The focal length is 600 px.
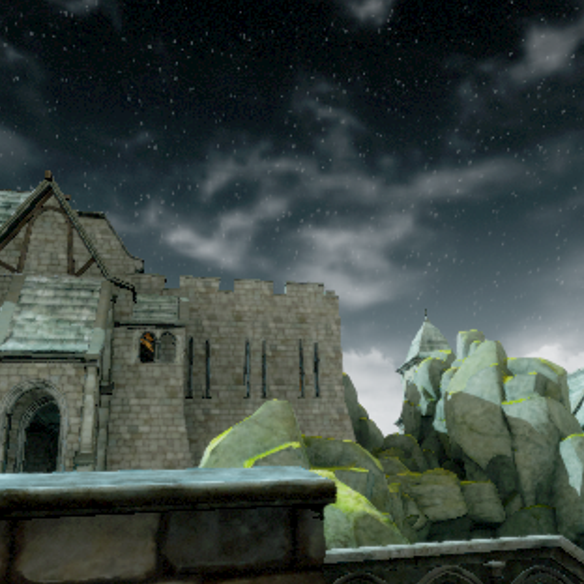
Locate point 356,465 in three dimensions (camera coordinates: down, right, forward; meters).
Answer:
(7.33, 2.75, 24.27)

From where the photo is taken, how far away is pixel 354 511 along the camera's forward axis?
14184 mm

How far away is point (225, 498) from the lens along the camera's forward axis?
2.12m

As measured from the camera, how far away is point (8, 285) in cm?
3227

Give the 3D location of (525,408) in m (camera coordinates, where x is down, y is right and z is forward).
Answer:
(7.17, 14.10, 34.39)

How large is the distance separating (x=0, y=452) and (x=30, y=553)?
88.9ft

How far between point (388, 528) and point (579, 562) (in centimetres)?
948

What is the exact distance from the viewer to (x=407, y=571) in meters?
5.17

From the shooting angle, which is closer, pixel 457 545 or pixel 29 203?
pixel 457 545

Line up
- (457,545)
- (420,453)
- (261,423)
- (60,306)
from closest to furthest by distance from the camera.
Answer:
(457,545) → (261,423) → (60,306) → (420,453)

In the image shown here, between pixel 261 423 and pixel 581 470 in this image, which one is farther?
pixel 581 470

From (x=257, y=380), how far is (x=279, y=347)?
8.27 feet

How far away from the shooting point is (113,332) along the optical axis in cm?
3196

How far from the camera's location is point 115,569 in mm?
2005

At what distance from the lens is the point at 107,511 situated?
205 centimetres

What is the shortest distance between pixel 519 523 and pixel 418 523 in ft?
20.6

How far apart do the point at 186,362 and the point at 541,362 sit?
22.3m

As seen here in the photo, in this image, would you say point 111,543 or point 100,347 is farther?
point 100,347

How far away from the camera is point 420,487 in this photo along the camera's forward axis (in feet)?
108

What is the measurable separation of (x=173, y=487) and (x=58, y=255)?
3347 cm

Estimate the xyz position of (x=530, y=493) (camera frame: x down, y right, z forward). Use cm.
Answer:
(1185, 1397, 3282)

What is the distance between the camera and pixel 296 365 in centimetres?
3596

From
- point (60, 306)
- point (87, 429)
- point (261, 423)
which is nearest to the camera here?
point (261, 423)
